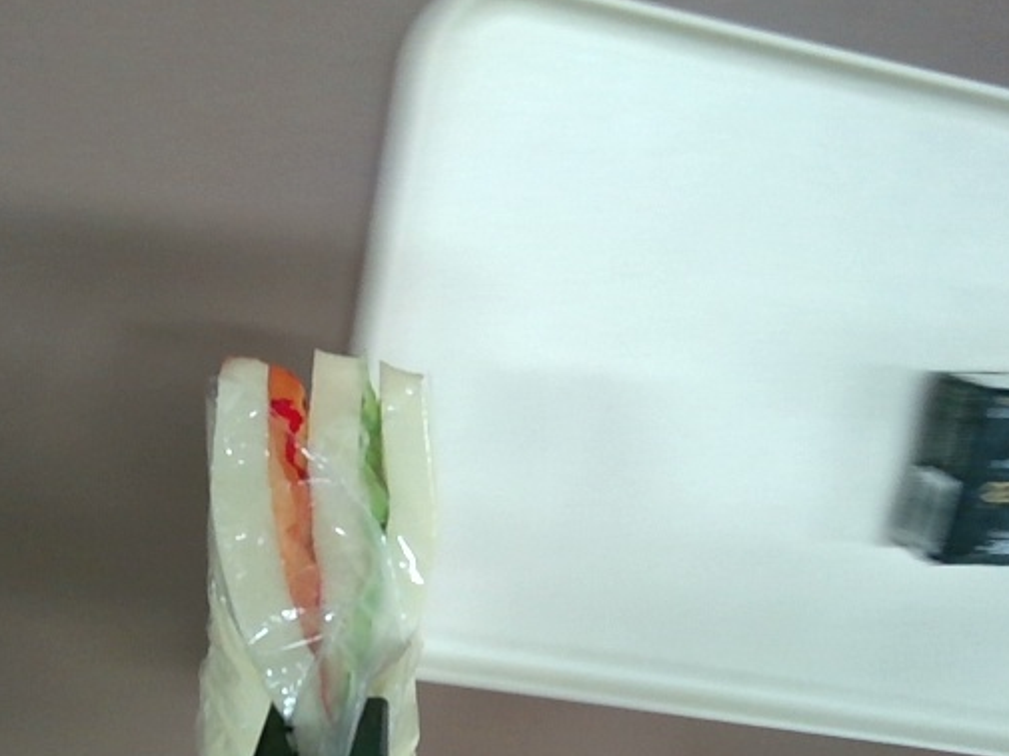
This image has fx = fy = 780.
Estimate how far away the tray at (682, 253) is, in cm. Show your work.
True size ≈ 27.7 cm
Edge pixels: (688, 714), (777, 37)
Apparent size = √((777 - 688)² + (714 - 37)²) = 683 px
Depth = focal length · true size / apparent size = 780 · 27.7 / 683 = 31.6 cm
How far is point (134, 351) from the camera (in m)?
0.291
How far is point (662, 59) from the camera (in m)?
0.268
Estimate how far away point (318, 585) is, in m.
0.147
